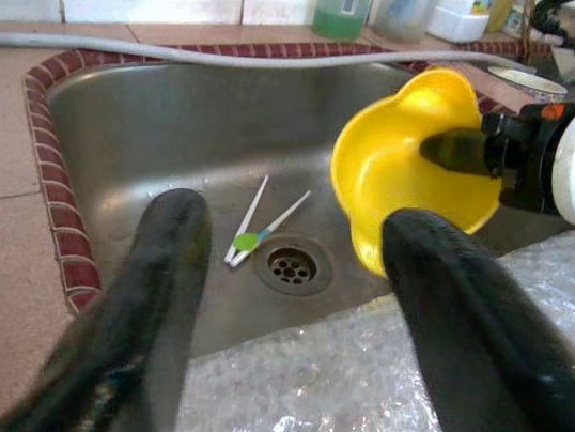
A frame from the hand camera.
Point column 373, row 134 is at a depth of 12.0 inches.
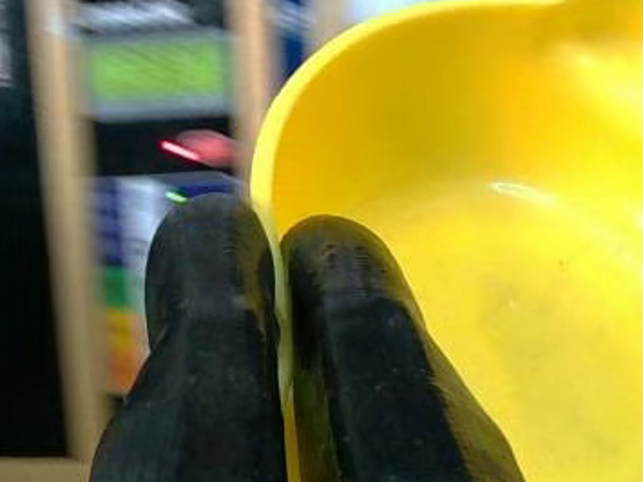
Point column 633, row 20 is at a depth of 6.3 inches.
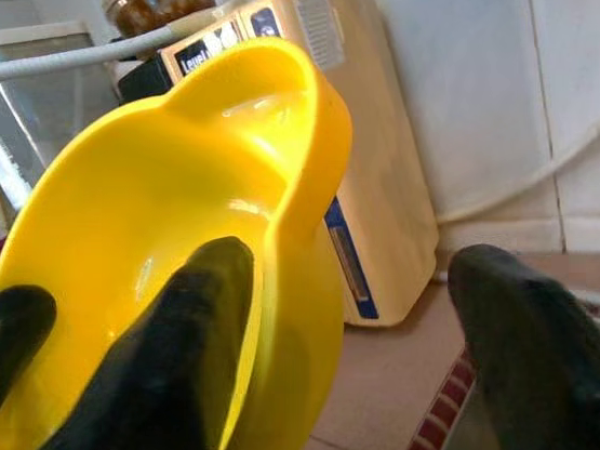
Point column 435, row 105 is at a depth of 15.9 inches.
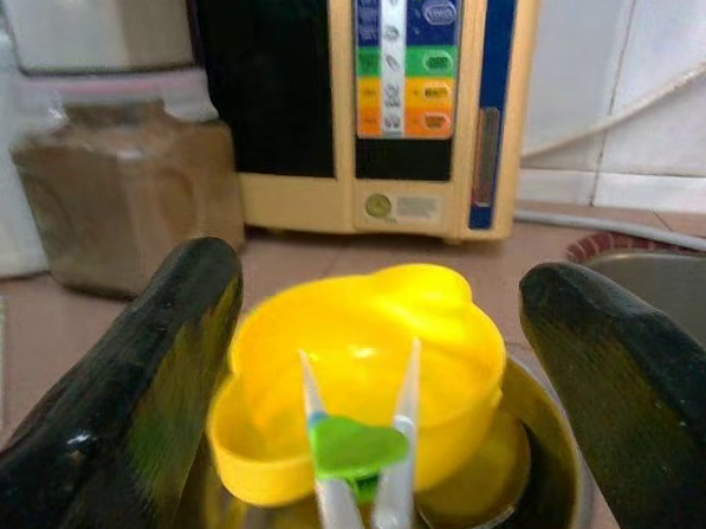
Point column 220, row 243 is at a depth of 3.9 inches.
